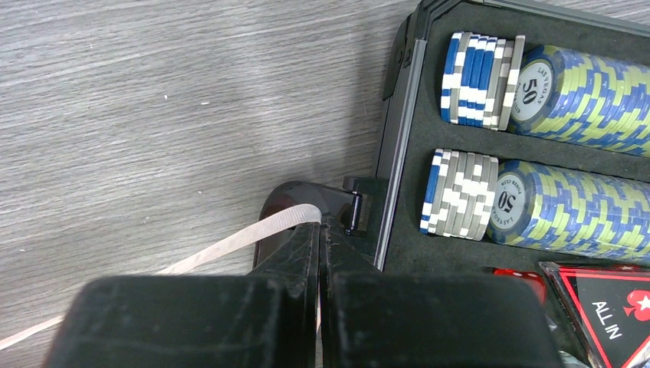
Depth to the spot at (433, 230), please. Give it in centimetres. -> Approximately 14.6 centimetres.
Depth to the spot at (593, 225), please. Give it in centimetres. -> Approximately 13.9 centimetres.
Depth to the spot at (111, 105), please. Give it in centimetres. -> Approximately 18.4 centimetres.
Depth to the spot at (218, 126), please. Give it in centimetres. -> Approximately 19.0 centimetres.
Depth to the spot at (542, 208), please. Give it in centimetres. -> Approximately 13.6 centimetres.
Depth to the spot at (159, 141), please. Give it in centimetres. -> Approximately 18.9 centimetres.
